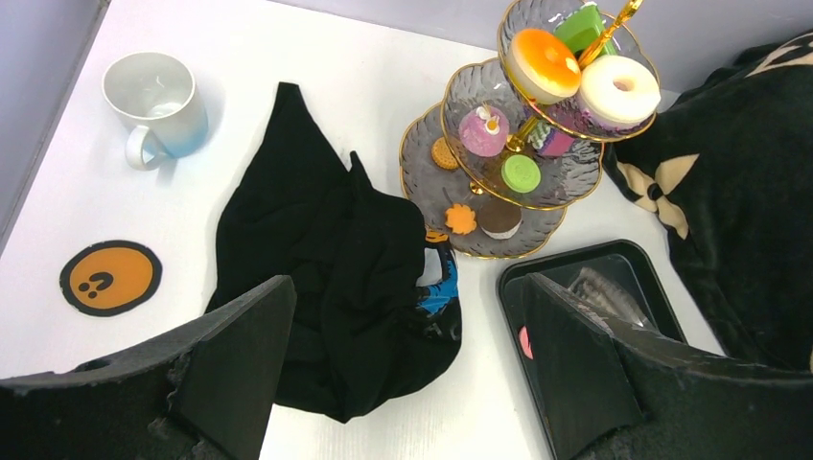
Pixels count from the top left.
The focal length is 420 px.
The black cloth at (309,227): how far in front of the fingers, along the direction the hand points? 0.212 metres
how far to the white donut at (619,91) from the fingertips 0.291 metres
what sideways move puts the gripper in line with the orange donut at (543,64)? 0.107 metres to the right
Determine the axial distance between the fingertips and the orange donut at (543,64). 0.230 metres
If I wanted my jaws lined up with the black cloth at (309,227), how far would I slide sideways? 0.111 metres to the left
